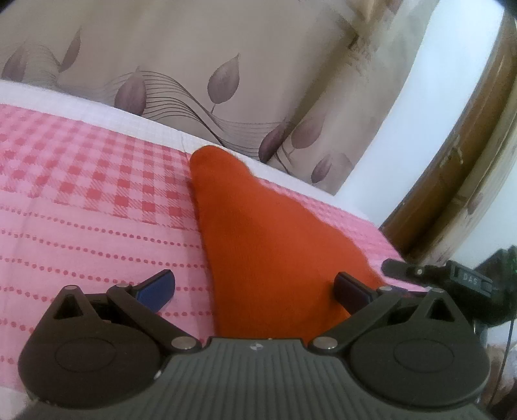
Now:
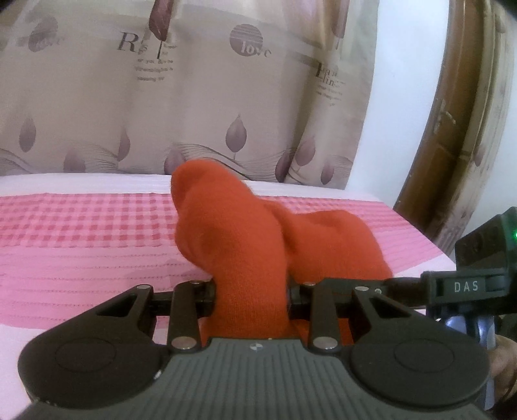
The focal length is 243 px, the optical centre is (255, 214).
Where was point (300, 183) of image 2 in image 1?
[287, 171]
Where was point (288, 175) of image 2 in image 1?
[275, 156]
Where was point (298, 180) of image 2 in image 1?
[286, 167]
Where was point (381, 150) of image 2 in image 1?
[386, 165]
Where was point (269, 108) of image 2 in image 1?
[279, 61]
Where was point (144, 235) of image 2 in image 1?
[30, 174]
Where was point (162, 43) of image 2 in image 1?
out of view
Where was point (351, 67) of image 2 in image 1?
[389, 56]
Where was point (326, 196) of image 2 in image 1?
[320, 198]
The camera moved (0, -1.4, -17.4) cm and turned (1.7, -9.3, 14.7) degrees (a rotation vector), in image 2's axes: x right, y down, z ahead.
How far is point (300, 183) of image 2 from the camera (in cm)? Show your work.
Same point in image 1: (287, 171)
Lens distortion: small
Without the rotation = (287, 171) rotated by (-1.7, 9.3, -14.7) degrees = (316, 165)
Parallax in y = 165 - 183 = -18 px
Pixels from centre = 165 - 214 = -49 px
Depth = (focal length × move down - pixels from centre × move ahead) / parallax = (243 × (-1.4) - (-49) × (-17.4)) / (-18) = (-340.2 - 852.6) / (-18) = -1192.8 / (-18) = 66.3 cm
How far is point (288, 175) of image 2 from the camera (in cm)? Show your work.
Same point in image 1: (275, 156)
Lens distortion: small
Without the rotation = (275, 156) rotated by (-1.7, 9.3, -14.7) degrees = (300, 154)
Parallax in y = 154 - 175 = -21 px
Pixels from centre = 154 - 214 = -60 px
Depth = (focal length × move down - pixels from centre × move ahead) / parallax = (243 × (-1.4) - (-60) × (-17.4)) / (-21) = (-340.2 - 1044) / (-21) = -1384.2 / (-21) = 65.9 cm
